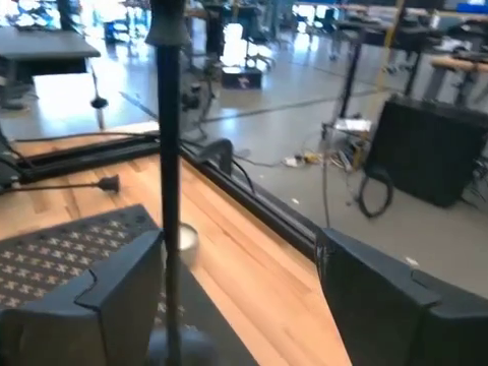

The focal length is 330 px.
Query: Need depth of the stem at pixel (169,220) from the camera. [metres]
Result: 0.11
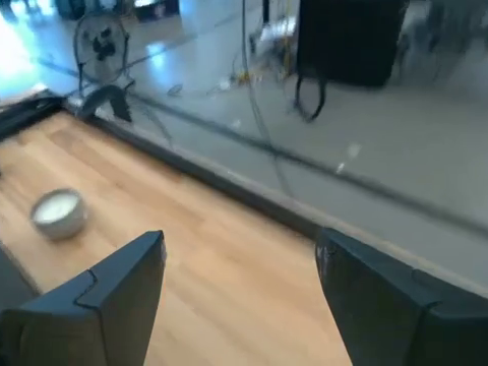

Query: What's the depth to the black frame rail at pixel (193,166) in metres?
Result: 0.45
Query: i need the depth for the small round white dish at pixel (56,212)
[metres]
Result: 0.37
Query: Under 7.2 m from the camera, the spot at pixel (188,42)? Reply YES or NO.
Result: YES
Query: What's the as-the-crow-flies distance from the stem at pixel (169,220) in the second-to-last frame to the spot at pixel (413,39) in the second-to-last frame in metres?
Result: 2.91
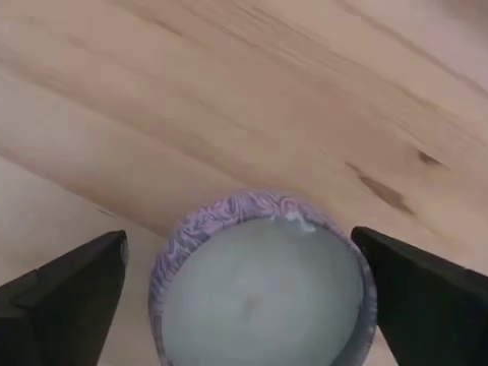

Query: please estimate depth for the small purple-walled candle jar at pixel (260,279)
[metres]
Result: 0.10
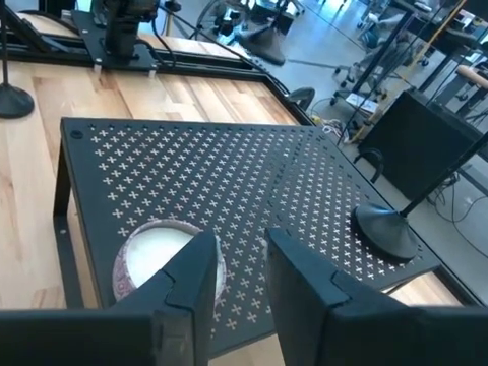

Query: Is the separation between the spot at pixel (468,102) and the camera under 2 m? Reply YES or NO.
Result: NO
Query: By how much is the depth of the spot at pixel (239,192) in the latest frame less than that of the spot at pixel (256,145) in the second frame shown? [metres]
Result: 1.74
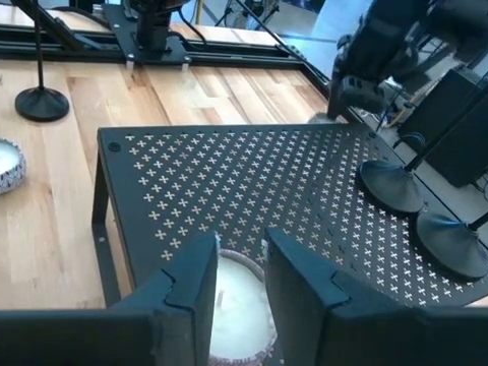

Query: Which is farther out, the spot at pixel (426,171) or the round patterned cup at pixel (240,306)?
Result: spot at pixel (426,171)
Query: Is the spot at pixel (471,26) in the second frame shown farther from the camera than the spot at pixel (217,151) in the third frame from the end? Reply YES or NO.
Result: YES
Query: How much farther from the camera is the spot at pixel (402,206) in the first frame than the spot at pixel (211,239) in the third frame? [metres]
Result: 2.23
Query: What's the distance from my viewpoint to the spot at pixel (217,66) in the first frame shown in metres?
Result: 4.41
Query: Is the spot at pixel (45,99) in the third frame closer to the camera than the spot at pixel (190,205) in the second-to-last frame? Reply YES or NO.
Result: YES
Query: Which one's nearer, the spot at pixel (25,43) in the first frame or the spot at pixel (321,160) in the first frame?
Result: spot at pixel (25,43) in the first frame
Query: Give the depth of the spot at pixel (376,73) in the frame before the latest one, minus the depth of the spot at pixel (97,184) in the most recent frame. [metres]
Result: 3.40
